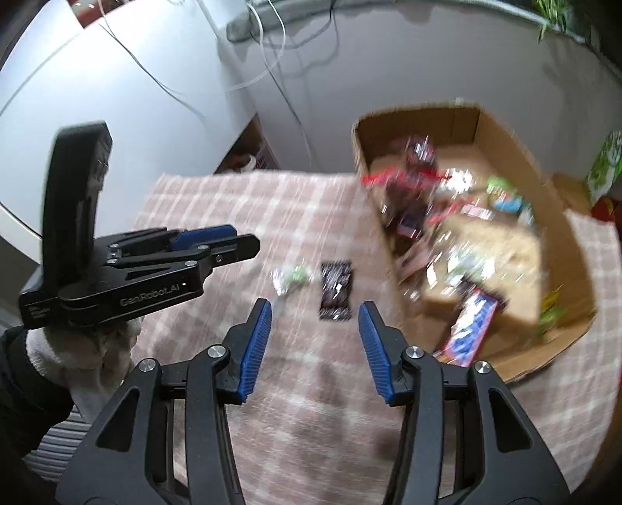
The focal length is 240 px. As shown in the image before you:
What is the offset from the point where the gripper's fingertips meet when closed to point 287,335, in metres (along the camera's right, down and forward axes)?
(-0.023, 0.045, 0.075)

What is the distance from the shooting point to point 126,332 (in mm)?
112

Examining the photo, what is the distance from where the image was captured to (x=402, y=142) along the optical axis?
24.8cm

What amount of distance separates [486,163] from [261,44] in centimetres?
57.1

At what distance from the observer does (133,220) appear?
364 millimetres

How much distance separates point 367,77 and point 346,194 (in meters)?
0.415

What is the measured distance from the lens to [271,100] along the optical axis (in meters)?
0.613

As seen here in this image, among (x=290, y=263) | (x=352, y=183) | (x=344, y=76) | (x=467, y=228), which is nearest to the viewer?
(x=467, y=228)

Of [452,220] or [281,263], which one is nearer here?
[452,220]

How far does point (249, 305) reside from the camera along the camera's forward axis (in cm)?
22.8

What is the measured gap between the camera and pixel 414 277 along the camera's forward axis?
6.92 inches

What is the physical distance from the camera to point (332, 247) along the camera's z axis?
0.233 metres

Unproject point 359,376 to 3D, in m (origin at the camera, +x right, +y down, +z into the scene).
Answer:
(0.038, 0.107, 0.172)

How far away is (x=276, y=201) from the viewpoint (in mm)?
280

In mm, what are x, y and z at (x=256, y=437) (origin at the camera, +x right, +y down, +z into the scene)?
(-51, 174, 161)

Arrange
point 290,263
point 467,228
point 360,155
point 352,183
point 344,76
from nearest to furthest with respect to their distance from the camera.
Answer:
point 467,228, point 360,155, point 290,263, point 352,183, point 344,76

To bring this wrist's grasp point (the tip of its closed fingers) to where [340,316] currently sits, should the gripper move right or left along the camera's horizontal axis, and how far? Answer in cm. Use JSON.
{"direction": "right", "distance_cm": 2.3}

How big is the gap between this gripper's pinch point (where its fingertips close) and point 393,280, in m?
0.052

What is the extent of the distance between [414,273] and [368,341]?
0.313 ft

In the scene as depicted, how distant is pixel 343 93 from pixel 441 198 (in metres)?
0.520

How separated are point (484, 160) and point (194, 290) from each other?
0.316m

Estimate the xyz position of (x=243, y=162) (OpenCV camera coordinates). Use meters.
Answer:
(-0.226, -0.275, 0.739)

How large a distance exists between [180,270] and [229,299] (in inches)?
5.82

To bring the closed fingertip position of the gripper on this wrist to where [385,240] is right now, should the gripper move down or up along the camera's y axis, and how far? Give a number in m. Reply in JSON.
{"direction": "up", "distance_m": 0.040}

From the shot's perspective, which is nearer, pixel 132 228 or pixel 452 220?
pixel 452 220

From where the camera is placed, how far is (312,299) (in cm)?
21.5

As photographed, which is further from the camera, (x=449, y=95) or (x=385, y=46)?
(x=449, y=95)
